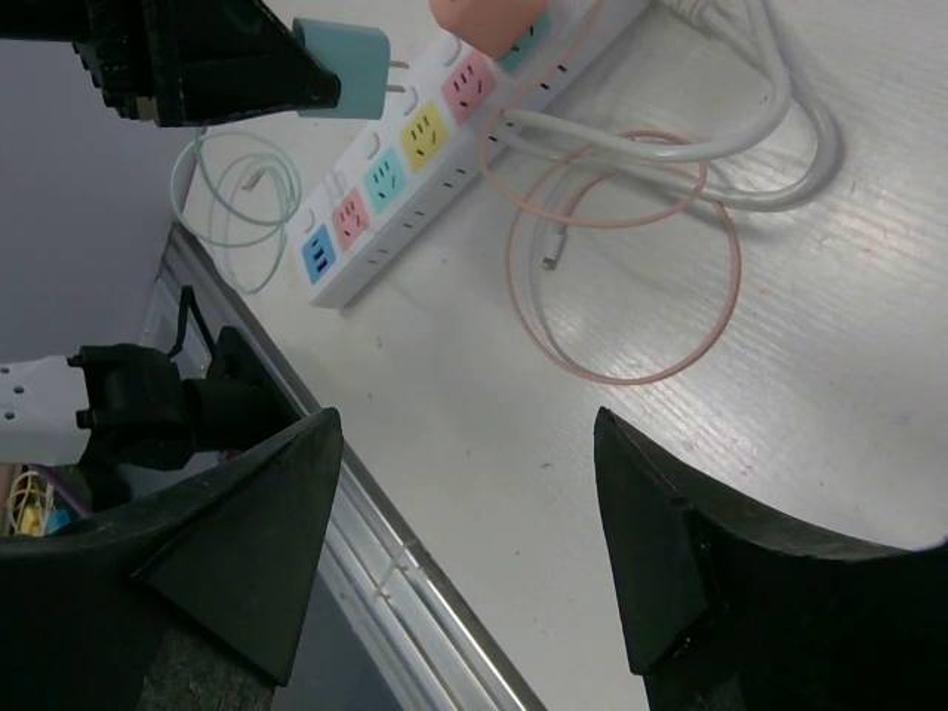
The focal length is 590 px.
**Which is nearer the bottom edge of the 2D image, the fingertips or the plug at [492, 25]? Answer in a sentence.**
The fingertips are nearer the bottom of the 2D image than the plug at [492, 25].

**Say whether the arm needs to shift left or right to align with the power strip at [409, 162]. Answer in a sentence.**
Measured against the claw, the power strip at [409, 162] lies left.

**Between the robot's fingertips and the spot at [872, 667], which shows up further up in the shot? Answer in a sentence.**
In the shot, the robot's fingertips appear further up.

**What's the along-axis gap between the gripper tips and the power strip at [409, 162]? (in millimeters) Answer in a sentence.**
Along the gripper's pointing direction, the power strip at [409, 162] lies ahead of the fingertips by 245 millimeters.

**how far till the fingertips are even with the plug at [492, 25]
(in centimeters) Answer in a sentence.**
Depth-wise, along the approach, the plug at [492, 25] lies in front of the fingers by 23.7 centimeters.

